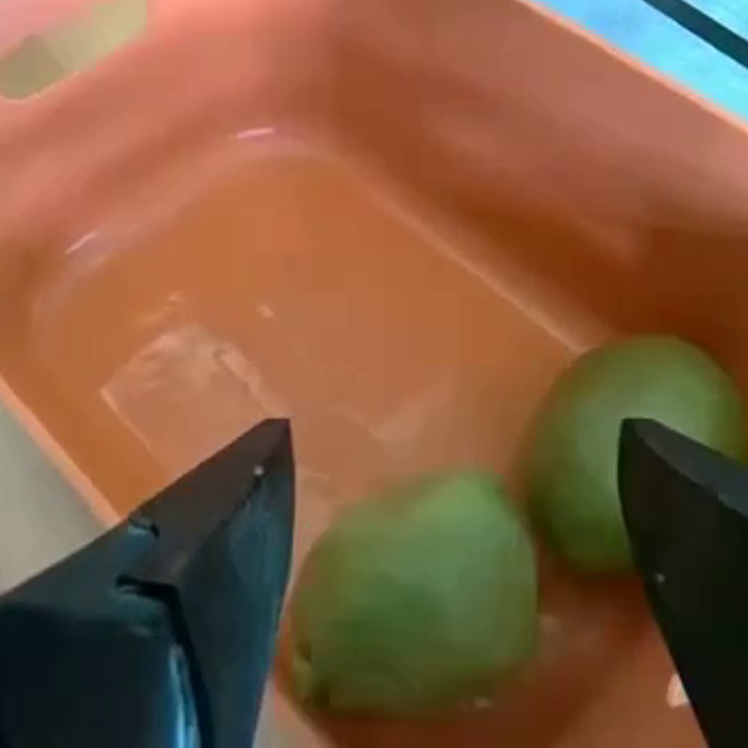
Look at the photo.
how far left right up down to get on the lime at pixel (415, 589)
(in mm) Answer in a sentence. Go 4 millimeters left and 41 millimeters down.
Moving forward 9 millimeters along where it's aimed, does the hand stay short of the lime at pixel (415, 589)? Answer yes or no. Yes
